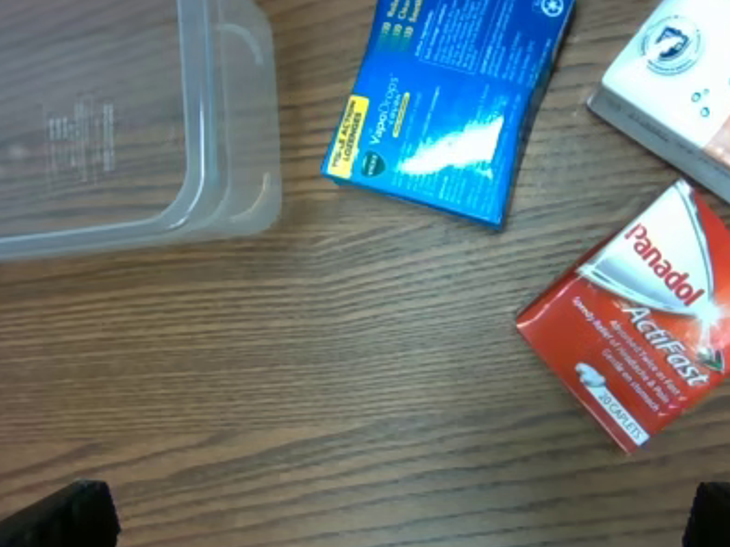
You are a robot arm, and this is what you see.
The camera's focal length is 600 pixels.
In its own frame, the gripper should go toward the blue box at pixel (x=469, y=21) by 0.030 meters to the right and 0.071 meters up.
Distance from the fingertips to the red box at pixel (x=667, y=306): 0.179 meters.
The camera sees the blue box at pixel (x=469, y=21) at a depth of 0.246 meters.
